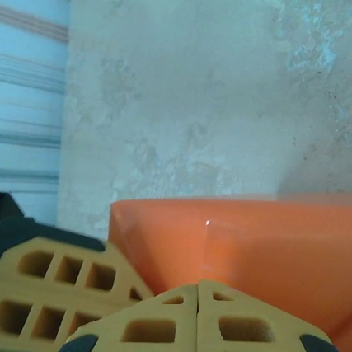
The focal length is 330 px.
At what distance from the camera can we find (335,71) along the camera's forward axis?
9.03 inches

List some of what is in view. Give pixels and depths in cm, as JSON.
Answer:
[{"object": "orange paper", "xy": [307, 248], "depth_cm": 7.9}]

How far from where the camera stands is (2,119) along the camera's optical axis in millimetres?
637

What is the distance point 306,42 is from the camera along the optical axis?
248 mm

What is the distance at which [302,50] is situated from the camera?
0.824 ft

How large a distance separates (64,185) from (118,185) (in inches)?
8.54

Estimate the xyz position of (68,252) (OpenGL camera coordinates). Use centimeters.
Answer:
(-4.1, -2.9, -12.7)

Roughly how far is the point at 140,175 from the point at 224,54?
0.186 meters

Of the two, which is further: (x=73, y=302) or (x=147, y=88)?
(x=147, y=88)

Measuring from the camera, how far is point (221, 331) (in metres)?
0.071

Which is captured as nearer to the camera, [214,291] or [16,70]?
[214,291]

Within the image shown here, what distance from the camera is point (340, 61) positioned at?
22.7cm

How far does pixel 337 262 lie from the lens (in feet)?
0.239

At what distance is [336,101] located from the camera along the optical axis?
22.8 cm

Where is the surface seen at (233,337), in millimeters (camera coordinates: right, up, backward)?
(13, -37, -72)

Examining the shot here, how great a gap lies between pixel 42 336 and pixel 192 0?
359mm

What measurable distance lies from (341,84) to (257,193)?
0.109 m
